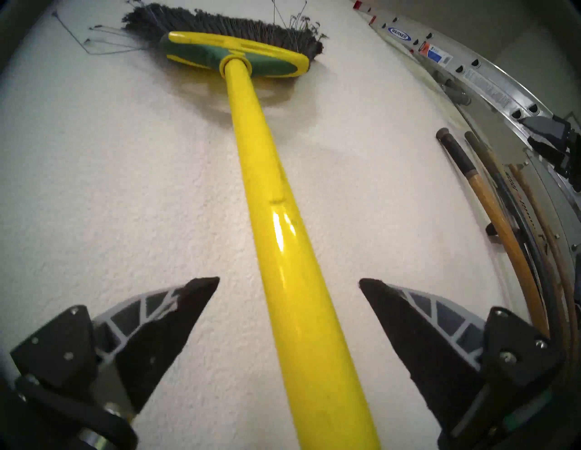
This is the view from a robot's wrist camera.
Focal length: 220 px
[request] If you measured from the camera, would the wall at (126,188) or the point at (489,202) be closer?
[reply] Looks like the wall at (126,188).
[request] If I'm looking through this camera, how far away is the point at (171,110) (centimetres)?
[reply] 23.1 centimetres, roughly.
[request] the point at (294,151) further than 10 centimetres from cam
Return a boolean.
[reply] true
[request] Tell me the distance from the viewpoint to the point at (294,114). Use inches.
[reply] The point at (294,114) sits about 13.0 inches away.
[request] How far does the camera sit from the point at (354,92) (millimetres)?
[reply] Roughly 473 millimetres from the viewpoint.
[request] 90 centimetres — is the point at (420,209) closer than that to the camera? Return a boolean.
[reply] true
